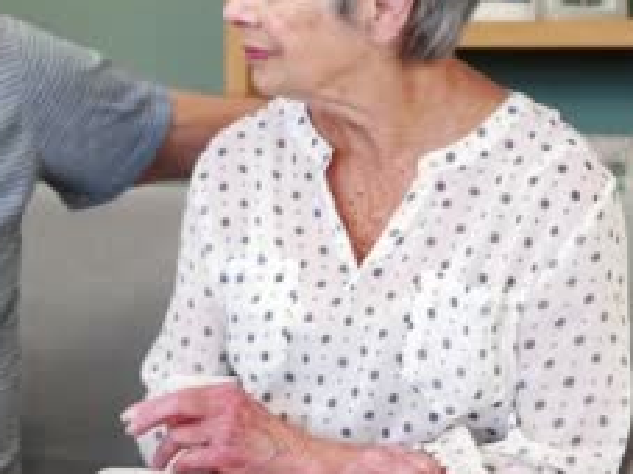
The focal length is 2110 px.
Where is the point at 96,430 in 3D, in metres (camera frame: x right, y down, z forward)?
(-0.23, 0.20, 2.20)

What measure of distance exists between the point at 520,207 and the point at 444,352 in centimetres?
13

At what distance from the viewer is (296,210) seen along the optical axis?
1.79m

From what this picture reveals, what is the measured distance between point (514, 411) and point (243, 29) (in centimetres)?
39

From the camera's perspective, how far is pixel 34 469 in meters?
2.22

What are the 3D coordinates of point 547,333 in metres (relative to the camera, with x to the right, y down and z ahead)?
(0.18, 0.07, 1.64)

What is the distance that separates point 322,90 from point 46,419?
2.06ft

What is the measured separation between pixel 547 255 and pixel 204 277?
1.02ft

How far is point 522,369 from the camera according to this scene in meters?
1.65

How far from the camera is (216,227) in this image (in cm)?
181

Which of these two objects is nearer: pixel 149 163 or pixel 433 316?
pixel 433 316

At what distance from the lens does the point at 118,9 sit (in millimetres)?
4742

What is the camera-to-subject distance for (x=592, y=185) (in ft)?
5.54

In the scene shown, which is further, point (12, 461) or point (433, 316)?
point (12, 461)

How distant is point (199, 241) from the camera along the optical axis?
5.95ft

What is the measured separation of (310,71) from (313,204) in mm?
116

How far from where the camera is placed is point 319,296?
5.71 feet

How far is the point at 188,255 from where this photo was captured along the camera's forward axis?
1823 mm

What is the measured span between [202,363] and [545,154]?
1.10 ft

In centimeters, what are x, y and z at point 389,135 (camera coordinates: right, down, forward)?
(6, -8, 177)

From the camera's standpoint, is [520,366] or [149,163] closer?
[520,366]
